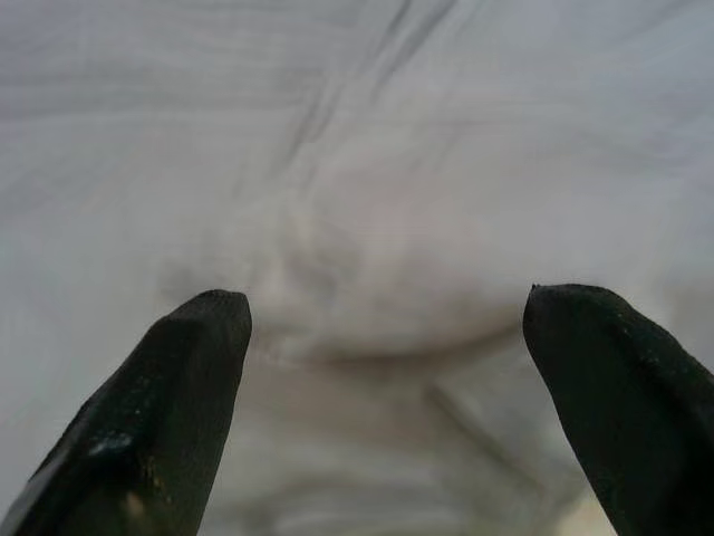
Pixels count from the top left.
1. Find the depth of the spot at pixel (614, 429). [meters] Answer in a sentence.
In camera coordinates, the spot at pixel (614, 429) has a depth of 0.071 meters.
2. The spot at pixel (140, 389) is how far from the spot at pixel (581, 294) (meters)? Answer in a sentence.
The estimated distance from the spot at pixel (140, 389) to the spot at pixel (581, 294) is 0.077 meters.
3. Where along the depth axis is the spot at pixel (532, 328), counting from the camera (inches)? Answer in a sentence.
The camera is separated from the spot at pixel (532, 328) by 4.1 inches.
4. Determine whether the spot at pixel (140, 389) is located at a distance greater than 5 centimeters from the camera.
Yep.
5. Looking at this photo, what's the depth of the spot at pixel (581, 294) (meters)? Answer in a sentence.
The spot at pixel (581, 294) has a depth from the camera of 0.086 meters.
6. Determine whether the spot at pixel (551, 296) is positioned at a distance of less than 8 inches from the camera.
Yep.
